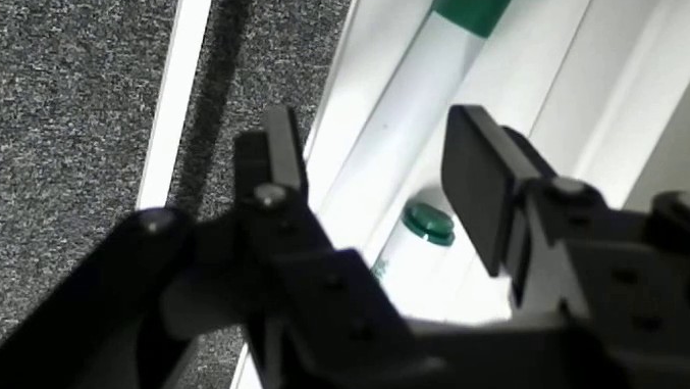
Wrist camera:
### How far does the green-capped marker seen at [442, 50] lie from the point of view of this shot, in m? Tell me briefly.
About 0.184 m.

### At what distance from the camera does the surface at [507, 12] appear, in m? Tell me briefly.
Maybe 0.199 m.

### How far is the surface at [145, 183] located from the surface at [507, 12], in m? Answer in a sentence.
It comes to 0.772 m.

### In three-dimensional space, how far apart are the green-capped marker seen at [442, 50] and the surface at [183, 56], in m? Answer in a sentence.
I get 0.701 m.

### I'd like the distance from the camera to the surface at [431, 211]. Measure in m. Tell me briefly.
0.225 m from the camera.

